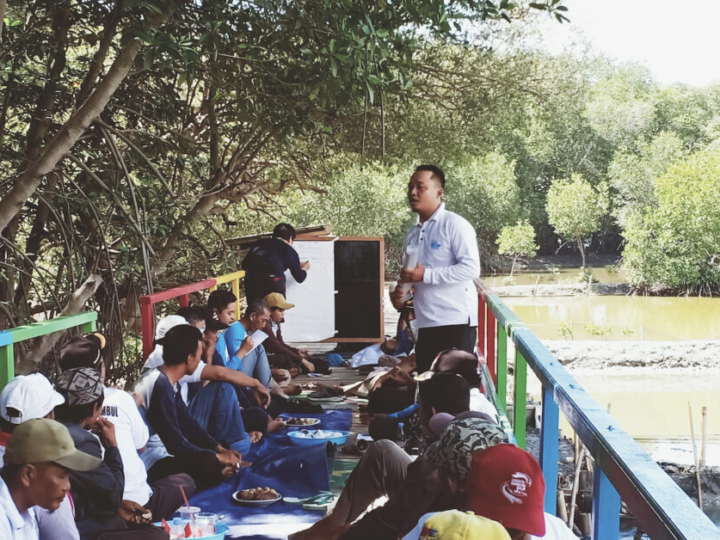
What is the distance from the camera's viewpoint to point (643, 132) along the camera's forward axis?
198 feet

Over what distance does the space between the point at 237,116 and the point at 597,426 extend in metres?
6.61

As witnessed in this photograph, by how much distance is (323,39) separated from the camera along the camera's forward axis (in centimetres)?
551

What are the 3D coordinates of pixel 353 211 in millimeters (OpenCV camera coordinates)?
(-287, -2427, 36988)

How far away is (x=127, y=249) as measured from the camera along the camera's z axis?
7.32 m

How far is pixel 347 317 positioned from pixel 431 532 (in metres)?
10.3

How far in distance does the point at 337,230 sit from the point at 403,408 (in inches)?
1168

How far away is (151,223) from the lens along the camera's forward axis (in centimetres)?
747

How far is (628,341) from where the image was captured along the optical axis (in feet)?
118

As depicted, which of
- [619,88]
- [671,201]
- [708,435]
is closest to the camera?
[708,435]

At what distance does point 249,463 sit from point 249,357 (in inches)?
65.1

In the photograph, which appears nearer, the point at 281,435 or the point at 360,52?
the point at 360,52

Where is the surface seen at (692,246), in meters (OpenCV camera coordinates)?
(18.49, -1.31, 50.55)

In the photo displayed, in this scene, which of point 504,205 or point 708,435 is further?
point 504,205

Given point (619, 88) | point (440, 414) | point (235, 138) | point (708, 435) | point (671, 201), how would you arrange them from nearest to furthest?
point (440, 414) < point (235, 138) < point (708, 435) < point (671, 201) < point (619, 88)

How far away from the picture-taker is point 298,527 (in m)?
4.43

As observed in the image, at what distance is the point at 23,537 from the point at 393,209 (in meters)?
39.2

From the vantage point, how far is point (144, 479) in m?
4.24

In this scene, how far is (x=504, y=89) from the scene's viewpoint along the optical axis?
41.4 feet

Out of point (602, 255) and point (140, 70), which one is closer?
point (140, 70)

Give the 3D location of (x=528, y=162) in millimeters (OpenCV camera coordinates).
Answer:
(11495, -7303, 61653)

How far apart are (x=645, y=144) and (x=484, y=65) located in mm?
49020

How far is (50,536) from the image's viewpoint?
300 cm
